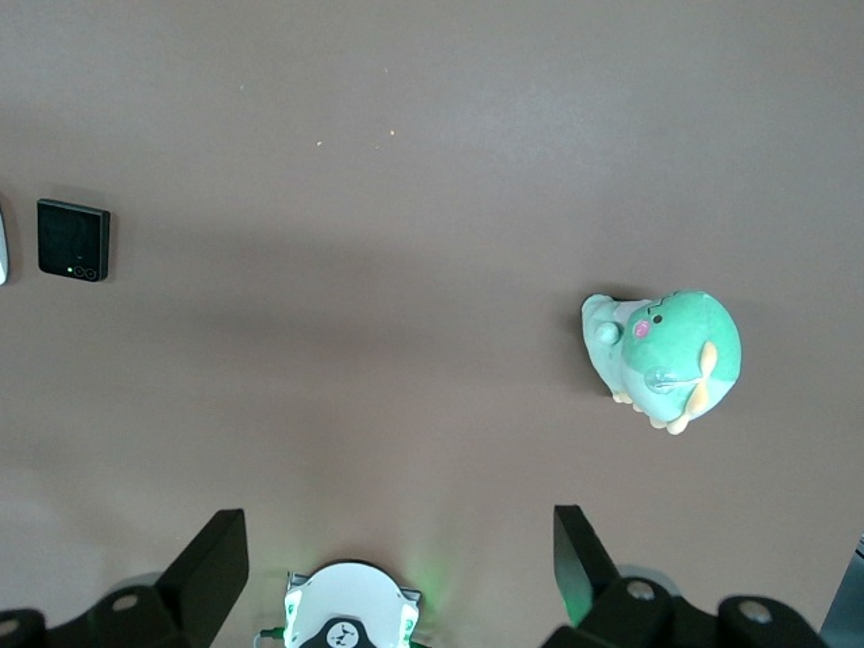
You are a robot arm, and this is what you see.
What's the distance to the mouse from the camera position (cm)? Leave out the unit. -> 60.5
open gripper how much for the phone (cm)? Leave out the unit. -> 7.8
Work out how far the phone is from the camera's viewpoint. Measure in cm. Leave out the unit. -> 59.0
